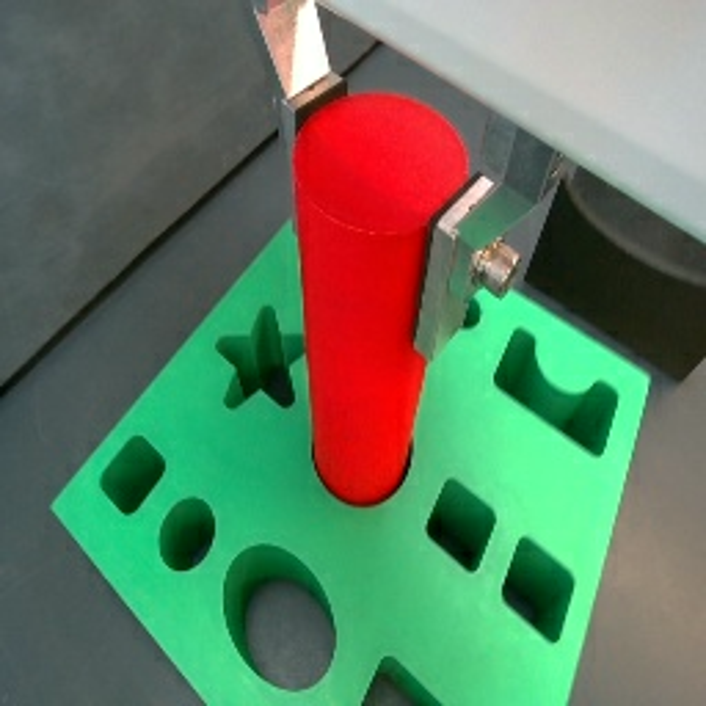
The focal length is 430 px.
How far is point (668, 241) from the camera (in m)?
0.336
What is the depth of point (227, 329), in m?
0.256
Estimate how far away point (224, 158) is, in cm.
38.8
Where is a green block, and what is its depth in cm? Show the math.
Position in the image: (475, 583)
Endpoints: (115, 428), (600, 566)
Span in the image = sqrt((600 - 115)**2 + (566 - 428)**2) = 504 px
Real span ~ 24.5 cm
Distance = focal length * real span / span in the image = 430 * 24.5 / 504 = 20.9 cm
